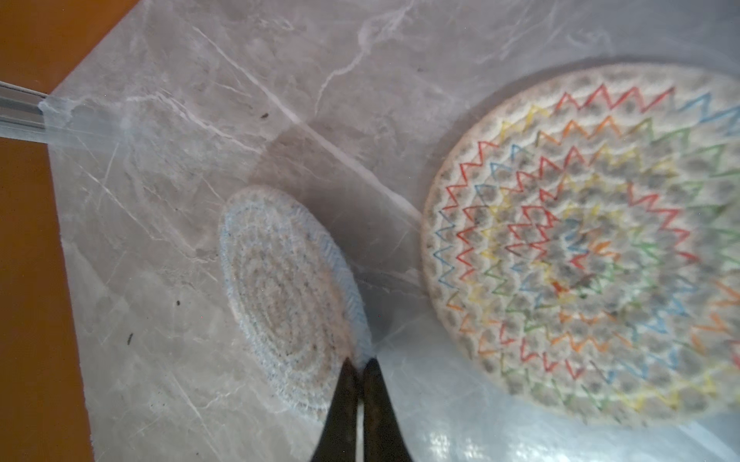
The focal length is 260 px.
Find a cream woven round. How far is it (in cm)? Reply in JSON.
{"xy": [582, 236], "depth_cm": 8.2}
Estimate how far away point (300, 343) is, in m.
0.12
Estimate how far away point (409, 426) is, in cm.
11.7
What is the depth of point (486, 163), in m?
0.09
